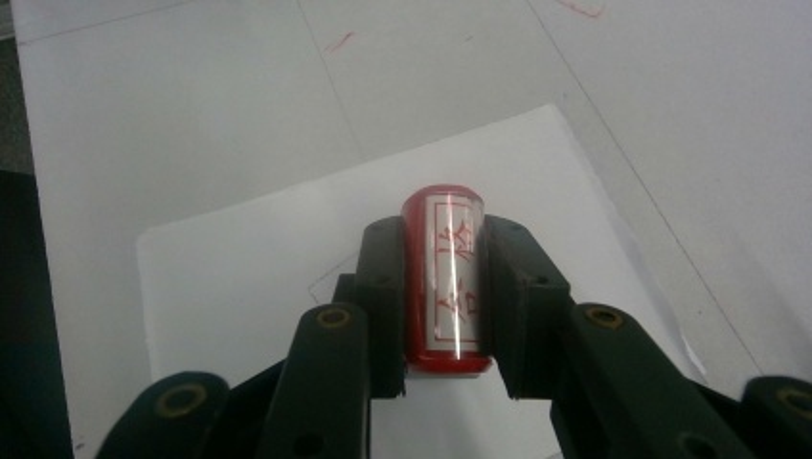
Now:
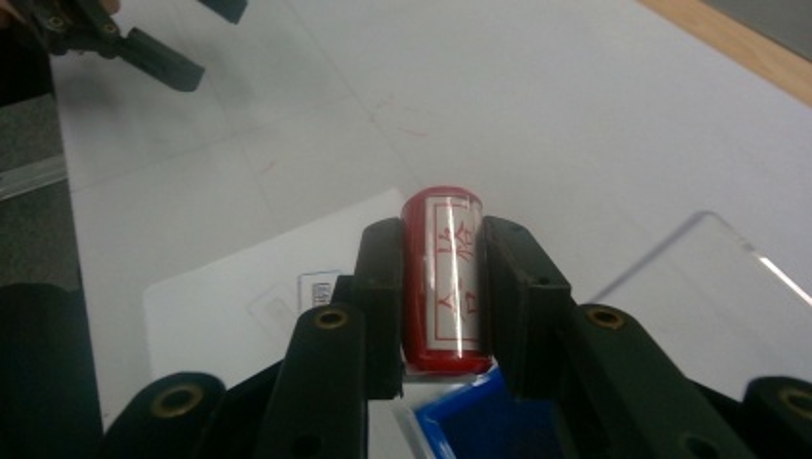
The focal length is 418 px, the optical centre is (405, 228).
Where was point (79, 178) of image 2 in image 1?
[28, 23]
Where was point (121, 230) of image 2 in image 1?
[100, 125]
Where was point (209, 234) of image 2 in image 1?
[244, 149]
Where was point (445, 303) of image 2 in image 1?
moved
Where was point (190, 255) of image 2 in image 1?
[213, 183]
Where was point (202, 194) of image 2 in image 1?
[232, 76]
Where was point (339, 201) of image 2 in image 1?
[458, 116]
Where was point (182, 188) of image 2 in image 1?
[200, 62]
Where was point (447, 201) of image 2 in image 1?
moved
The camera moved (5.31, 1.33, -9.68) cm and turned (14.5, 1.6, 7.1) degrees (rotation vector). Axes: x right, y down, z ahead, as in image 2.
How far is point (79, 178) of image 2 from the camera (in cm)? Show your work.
Match in image 1: (28, 23)
Lens distortion: small
Without the rotation = (28, 23) rotated by (-14.5, -1.6, -7.1) degrees = (20, 183)
Parallax in x = 20 - 79 = -59 px
Pixels from centre = 20 - 405 = -385 px
Depth = (focal length * move right - pixels from centre * move ahead) / parallax = (418 * 5.31 - (-385) * (-9.68)) / (-59) = (2219.58 - 3726.8) / (-59) = -1507.22 / (-59) = 25.5 cm
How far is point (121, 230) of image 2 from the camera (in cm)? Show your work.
Match in image 1: (100, 125)
Lens distortion: small
Without the rotation = (100, 125) rotated by (-14.5, -1.6, -7.1) degrees = (84, 270)
Parallax in y = 270 - 230 = 40 px
Pixels from centre = 270 - 228 = 42 px
Depth = (focal length * move down - pixels from centre * move ahead) / parallax = (418 * 1.33 - 42 * (-9.68)) / 40 = (555.94 - (-406.56)) / 40 = 962.5 / 40 = 24.1 cm
